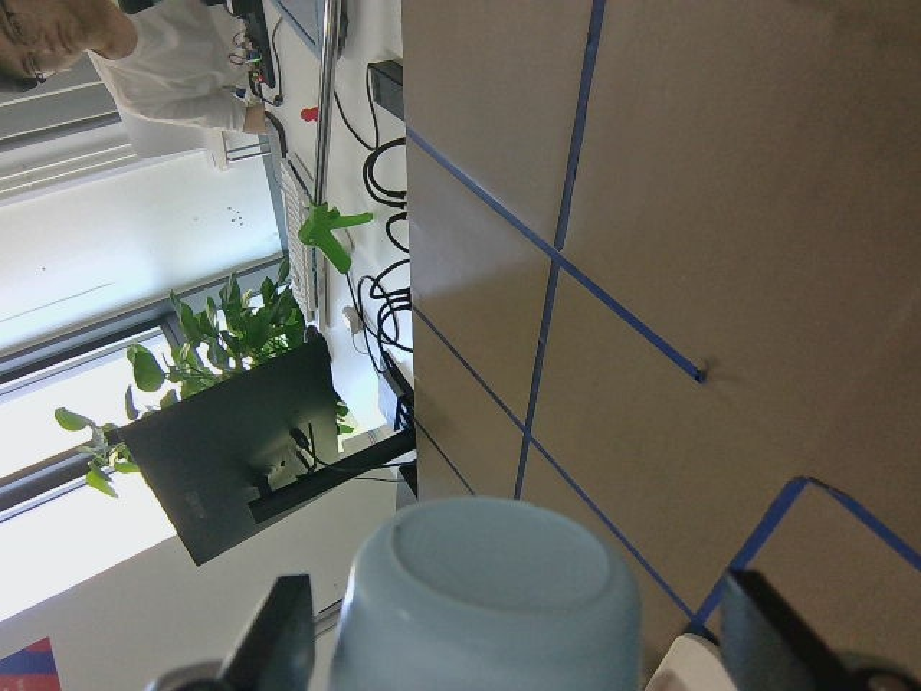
the white IKEA cup sideways distance from gripper (centimetres):
left by 0.9
